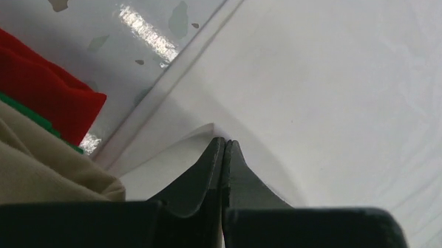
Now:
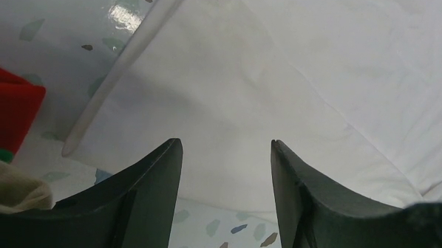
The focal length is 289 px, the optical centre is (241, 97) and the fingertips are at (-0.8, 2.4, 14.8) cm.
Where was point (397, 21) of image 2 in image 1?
[403, 61]
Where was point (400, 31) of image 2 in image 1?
[405, 71]
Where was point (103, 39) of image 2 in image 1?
[154, 56]
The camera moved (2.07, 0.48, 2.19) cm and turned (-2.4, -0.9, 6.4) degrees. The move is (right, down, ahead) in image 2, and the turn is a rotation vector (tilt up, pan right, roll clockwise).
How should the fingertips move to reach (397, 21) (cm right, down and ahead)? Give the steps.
Match in image 1: (403, 61)
Lens distortion: small
With the camera's turn undone = (403, 61) rotated by (2.4, 0.9, -6.4) degrees = (404, 30)
Shift in y = 30 - 21 = 9 px, too small to triangulate
Depth ≈ 28.7 cm
Right of the camera ≈ 15.7 cm
Down from the camera ≈ -7.7 cm
Offset = (right, down, depth) - fingertips = (15.7, -7.7, 28.7) - (-0.8, 2.4, 14.8) = (16.5, -10.1, 13.9) cm
Between the fingers? no
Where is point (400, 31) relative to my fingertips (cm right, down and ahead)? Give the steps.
Match in image 1: (405, 71)
Lens distortion: small
With the camera's turn undone = (405, 71) rotated by (2.4, 0.9, -6.4) degrees = (407, 40)
Shift in y = 40 - 31 = 9 px, too small to triangulate
Depth ≈ 29.4 cm
Right of the camera ≈ 16.4 cm
Down from the camera ≈ -6.8 cm
Offset = (right, down, depth) - fingertips = (16.4, -6.8, 29.4) - (-0.8, 2.4, 14.8) = (17.2, -9.2, 14.6) cm
Between the fingers? no
